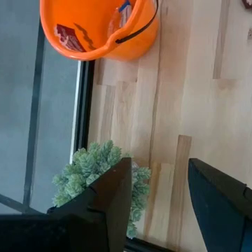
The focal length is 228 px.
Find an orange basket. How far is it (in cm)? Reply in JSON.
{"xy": [99, 29], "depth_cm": 41.3}
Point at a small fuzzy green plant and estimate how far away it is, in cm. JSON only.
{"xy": [86, 165], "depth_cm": 30.9}
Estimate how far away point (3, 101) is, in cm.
182.5
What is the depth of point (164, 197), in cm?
39.7
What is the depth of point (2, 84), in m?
1.828
